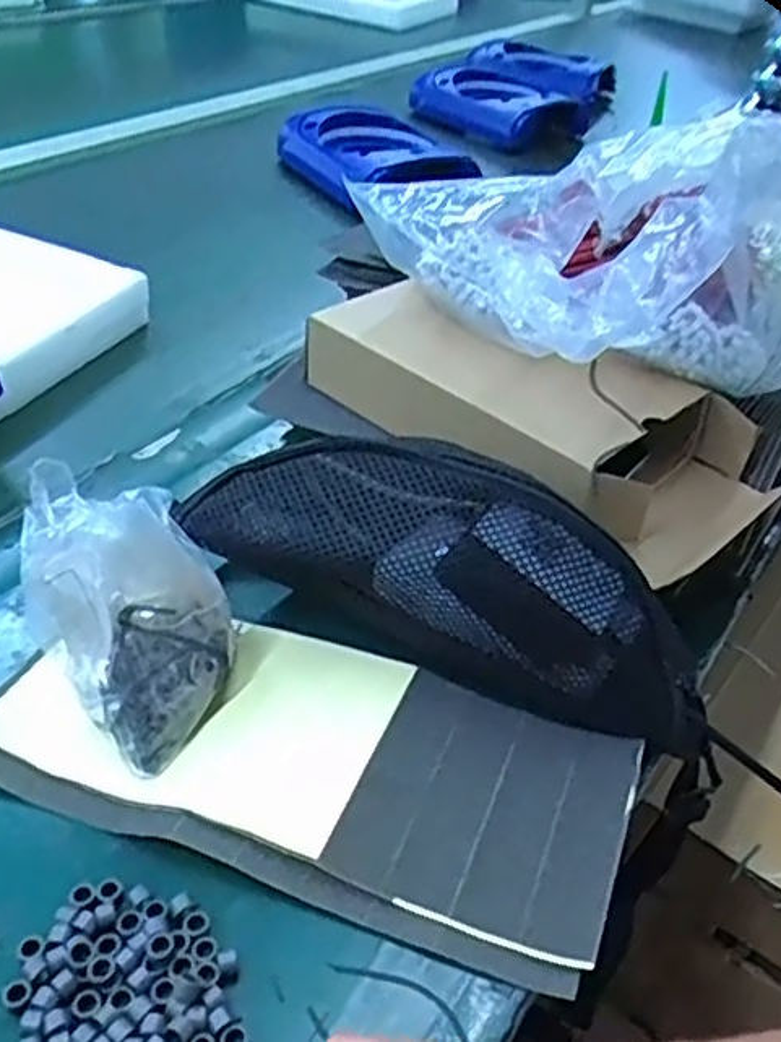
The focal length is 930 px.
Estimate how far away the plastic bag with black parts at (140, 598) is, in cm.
44.0
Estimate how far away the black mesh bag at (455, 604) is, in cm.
47.5
